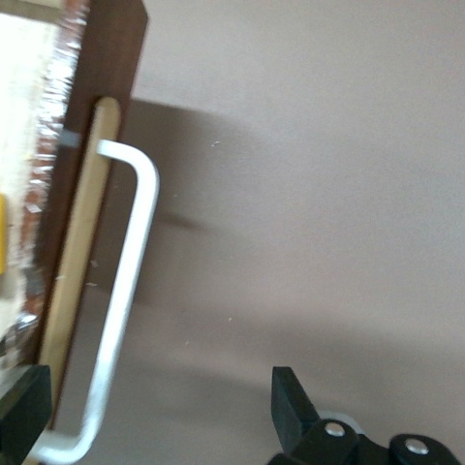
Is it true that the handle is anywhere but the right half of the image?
yes

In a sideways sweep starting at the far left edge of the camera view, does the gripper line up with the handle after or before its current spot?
before

